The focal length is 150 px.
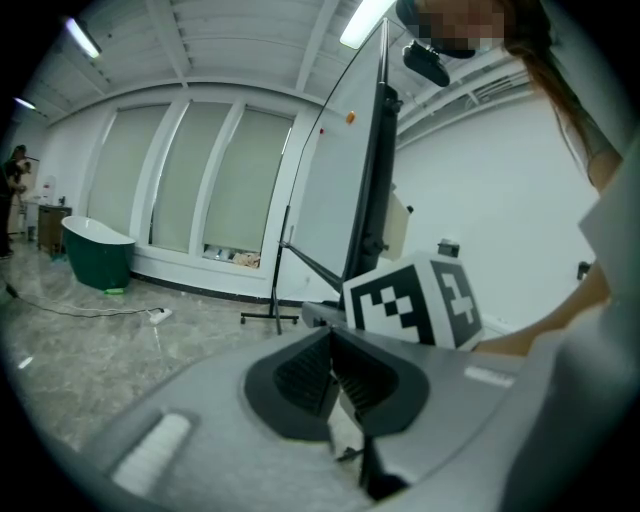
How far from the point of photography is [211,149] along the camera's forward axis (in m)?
1.311

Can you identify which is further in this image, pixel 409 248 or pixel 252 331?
pixel 409 248

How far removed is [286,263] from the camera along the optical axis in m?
1.681

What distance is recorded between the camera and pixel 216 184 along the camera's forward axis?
1.410m

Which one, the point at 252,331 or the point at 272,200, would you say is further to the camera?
the point at 272,200

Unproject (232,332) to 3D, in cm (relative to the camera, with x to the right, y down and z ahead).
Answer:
(-75.6, 62.6, 102.3)

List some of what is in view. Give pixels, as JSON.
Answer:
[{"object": "whiteboard", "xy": [369, 171]}]

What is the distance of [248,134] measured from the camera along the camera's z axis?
144.8 centimetres

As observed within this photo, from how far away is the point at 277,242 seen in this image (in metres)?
1.644

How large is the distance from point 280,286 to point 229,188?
128.0 cm

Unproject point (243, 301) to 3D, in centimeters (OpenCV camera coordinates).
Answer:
(-93.8, 52.8, 154.5)

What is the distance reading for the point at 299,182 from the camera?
5.422ft

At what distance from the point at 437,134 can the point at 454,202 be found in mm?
920

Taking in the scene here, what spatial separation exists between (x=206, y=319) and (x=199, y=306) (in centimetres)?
25.1

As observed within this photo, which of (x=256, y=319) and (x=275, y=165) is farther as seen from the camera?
(x=275, y=165)

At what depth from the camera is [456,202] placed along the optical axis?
106.3 centimetres

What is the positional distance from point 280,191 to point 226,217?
683mm

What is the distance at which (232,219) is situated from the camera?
1.514 m
